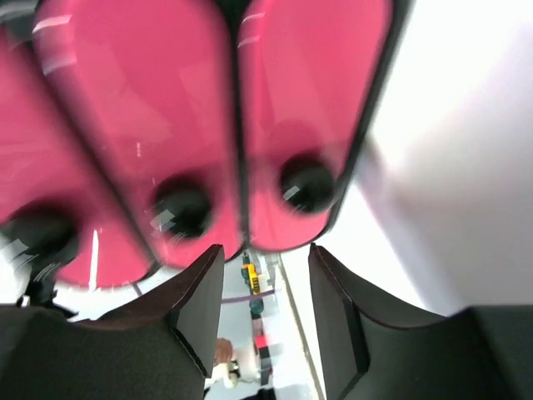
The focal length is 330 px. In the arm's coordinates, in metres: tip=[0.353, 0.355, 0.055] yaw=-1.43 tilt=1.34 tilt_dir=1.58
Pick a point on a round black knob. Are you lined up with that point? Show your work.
Round black knob: pixel (181, 207)
Spot straight below the gripper: (386, 229)
Error right in the picture: about -0.016 m
Error up in the picture: about 0.019 m
Picture right, in the arm's axes = (cos(yaw), sin(yaw)) = (cos(-1.43), sin(-1.43)) = (0.140, -0.990)
Picture up, in the arm's axes = (-sin(yaw), cos(yaw)) = (0.990, 0.140)
Move = error right * picture right + error up * picture up = -0.016 * (0.140, -0.990) + 0.019 * (0.990, 0.140) = (0.017, 0.018) m
Goal = tip + move = (0.353, 0.355) + (0.017, 0.018) = (0.370, 0.373) m
Distance to move = sqrt(0.017^2 + 0.018^2) = 0.025 m
Lined up (within 0.02 m)? 0.025 >= 0.02, so no
